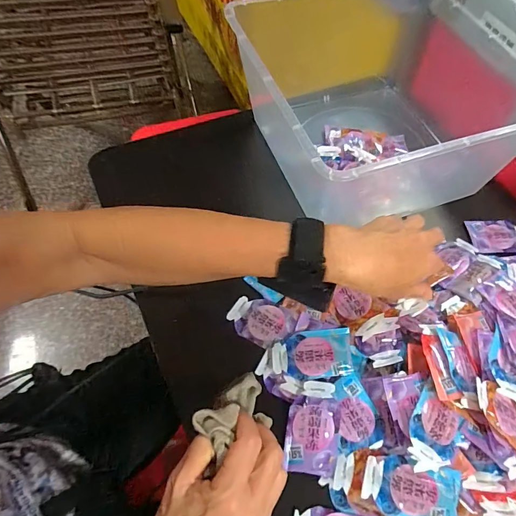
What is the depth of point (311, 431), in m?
0.334
